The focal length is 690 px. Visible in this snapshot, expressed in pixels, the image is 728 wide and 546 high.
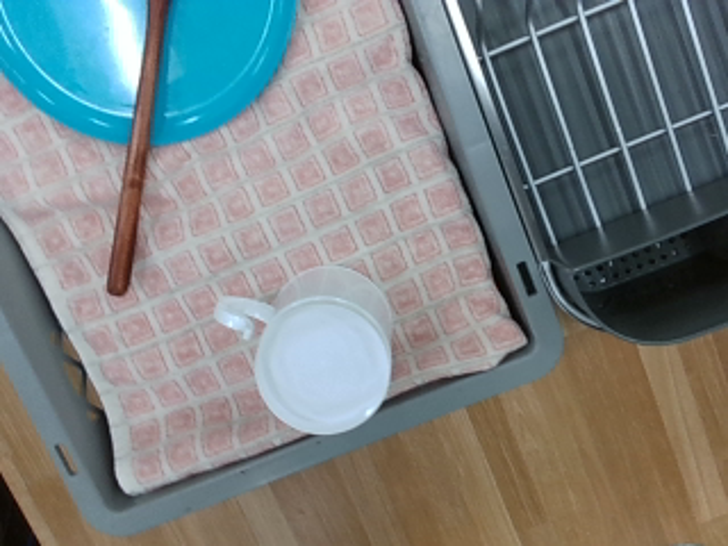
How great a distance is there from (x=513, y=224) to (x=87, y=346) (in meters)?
0.26

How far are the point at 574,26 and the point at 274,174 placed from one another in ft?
0.69

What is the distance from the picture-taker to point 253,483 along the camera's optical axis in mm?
403

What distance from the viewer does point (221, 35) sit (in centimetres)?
37.5

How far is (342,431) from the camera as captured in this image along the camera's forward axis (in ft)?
1.10

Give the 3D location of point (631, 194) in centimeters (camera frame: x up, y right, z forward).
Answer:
(5.0, 16.7, 45.6)

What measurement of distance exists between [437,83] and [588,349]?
24.9 cm

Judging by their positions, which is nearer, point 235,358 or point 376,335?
point 376,335

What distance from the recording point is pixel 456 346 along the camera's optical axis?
40.2 cm

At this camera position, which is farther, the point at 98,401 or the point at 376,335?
the point at 98,401

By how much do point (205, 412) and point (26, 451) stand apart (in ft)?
0.65

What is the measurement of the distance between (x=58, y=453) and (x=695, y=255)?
0.40 m

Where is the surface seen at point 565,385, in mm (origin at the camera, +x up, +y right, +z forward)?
(-85, 142, 521)

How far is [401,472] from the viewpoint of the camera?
53.4 cm

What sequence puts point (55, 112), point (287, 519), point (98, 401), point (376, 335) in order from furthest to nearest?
1. point (287, 519)
2. point (98, 401)
3. point (55, 112)
4. point (376, 335)

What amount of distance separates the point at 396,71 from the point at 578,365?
0.27 metres

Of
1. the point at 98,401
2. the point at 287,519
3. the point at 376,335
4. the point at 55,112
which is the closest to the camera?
the point at 376,335

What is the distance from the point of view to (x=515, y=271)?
382 mm

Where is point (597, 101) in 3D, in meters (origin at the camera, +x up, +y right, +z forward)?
(0.109, 0.142, 0.448)

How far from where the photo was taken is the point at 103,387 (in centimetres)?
42.4

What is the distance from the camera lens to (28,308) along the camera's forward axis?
1.351 feet

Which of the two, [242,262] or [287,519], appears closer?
[242,262]

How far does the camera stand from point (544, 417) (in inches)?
20.73
